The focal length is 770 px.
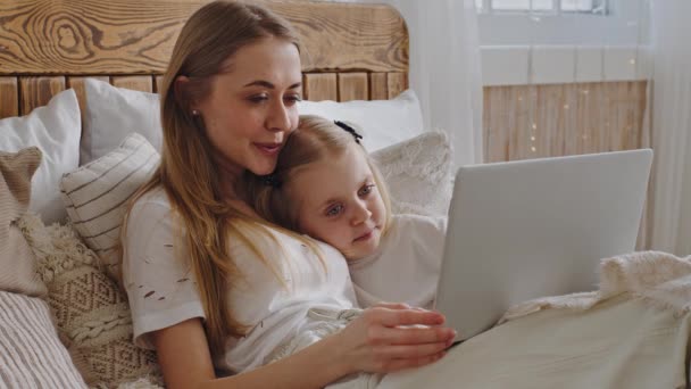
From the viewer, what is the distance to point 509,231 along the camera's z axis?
3.13ft

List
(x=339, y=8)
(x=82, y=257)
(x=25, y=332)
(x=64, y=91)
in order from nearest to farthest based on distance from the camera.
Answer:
(x=25, y=332), (x=82, y=257), (x=64, y=91), (x=339, y=8)

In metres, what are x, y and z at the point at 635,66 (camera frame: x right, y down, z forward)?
(1.05, -0.46, 2.79)

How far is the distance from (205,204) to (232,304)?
0.54ft

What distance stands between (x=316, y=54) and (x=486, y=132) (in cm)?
81

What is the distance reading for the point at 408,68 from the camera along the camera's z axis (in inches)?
87.4

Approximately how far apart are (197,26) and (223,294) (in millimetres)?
447

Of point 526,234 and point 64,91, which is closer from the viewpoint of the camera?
point 526,234

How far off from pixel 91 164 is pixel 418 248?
59 cm

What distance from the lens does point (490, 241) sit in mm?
945

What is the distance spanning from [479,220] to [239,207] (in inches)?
20.3

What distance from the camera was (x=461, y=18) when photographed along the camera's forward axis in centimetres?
222

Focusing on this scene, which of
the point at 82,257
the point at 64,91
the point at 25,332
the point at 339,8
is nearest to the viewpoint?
the point at 25,332

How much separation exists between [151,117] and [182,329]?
0.56m

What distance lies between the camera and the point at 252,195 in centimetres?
136

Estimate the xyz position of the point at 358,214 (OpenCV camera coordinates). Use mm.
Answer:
(22, 34, 1307)

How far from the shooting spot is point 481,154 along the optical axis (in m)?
2.27

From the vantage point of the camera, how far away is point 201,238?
115cm

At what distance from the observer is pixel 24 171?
1.14 meters

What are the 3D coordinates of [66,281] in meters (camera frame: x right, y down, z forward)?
(-0.42, 0.13, 1.15)

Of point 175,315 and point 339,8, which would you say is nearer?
point 175,315

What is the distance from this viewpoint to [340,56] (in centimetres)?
203

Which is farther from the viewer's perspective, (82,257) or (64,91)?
(64,91)
